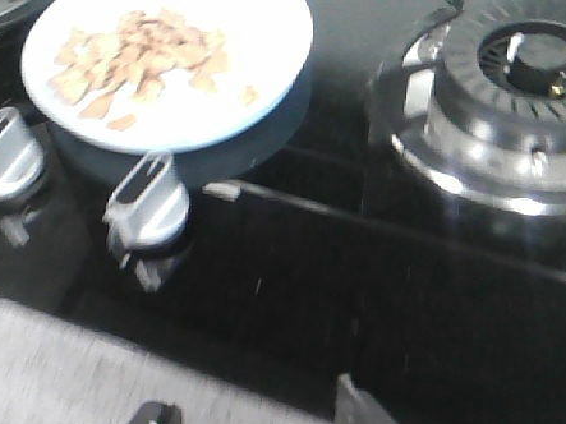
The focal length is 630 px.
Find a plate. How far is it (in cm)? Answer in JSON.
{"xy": [263, 14], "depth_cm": 43.7}
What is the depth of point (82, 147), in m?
0.39
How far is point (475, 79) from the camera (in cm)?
35.2
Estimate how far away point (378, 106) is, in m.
0.39
